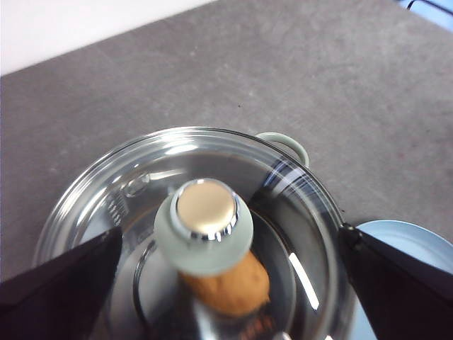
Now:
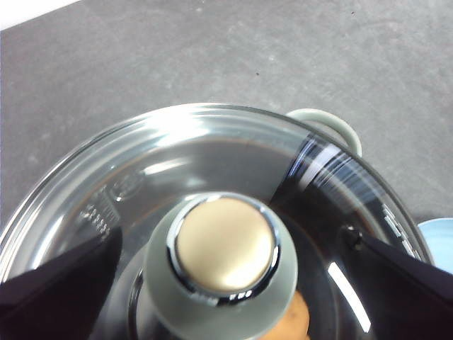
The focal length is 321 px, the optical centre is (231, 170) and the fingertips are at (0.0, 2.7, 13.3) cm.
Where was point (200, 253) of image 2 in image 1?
[191, 212]
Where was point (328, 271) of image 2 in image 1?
[289, 258]
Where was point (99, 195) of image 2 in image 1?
[117, 190]
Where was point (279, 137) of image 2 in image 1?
[249, 152]
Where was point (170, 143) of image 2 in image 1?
[169, 155]
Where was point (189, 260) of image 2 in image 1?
[184, 215]
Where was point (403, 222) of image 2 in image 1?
[333, 213]
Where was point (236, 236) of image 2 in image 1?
[213, 203]
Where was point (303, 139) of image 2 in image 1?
[266, 153]
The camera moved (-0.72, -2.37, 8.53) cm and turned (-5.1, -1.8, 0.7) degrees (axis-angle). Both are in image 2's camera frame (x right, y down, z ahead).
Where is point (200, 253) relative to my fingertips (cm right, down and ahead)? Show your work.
Match in image 1: (191, 212)
Lens distortion: small
With the camera's turn undone = (191, 212) rotated by (5.1, 1.8, -0.7) degrees = (202, 184)
Parallax in y = 184 - 253 = -69 px
Pixels from centre = 184 - 170 = 14 px
Depth = (focal length · move down - pixels from centre · move ahead) / parallax = (321 · (-2.37) - 14 · 8.53) / (-69) = (-760.77 - 119.42) / (-69) = -880.19 / (-69) = 12.8 cm
Right of the camera = (x - centre x) · depth / focal length = (200 - 231) · 12.8 / 321 = -1.2 cm
Down from the camera = (y - centre y) · depth / focal length = (253 - 170) · 12.8 / 321 = 3.3 cm
Offset = (right, down, depth) - fingertips = (-1.2, 3.3, 12.8) - (0.0, 2.7, 13.3) = (-1.2, 0.6, -0.5) cm
Between the fingers? yes
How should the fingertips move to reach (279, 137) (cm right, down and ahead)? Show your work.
Match in image 1: (249, 152)
Lens distortion: small
With the camera's turn undone = (249, 152) rotated by (5.1, 1.8, -0.7) degrees = (259, 123)
Parallax in x = 259 - 279 = -20 px
Pixels from centre = 259 - 231 = 28 px
Depth = (focal length · move right - pixels from centre · move ahead) / parallax = (321 · (-0.72) - 28 · 8.53) / (-20) = (-231.12 - 238.84) / (-20) = -469.96 / (-20) = 23.5 cm
Right of the camera = (x - centre x) · depth / focal length = (279 - 231) · 23.5 / 321 = 3.5 cm
Down from the camera = (y - centre y) · depth / focal length = (137 - 170) · 23.5 / 321 = -2.4 cm
Offset = (right, down, depth) - fingertips = (3.5, -2.4, 23.5) - (0.0, 2.7, 13.3) = (3.5, -5.1, 10.2) cm
Between the fingers? no
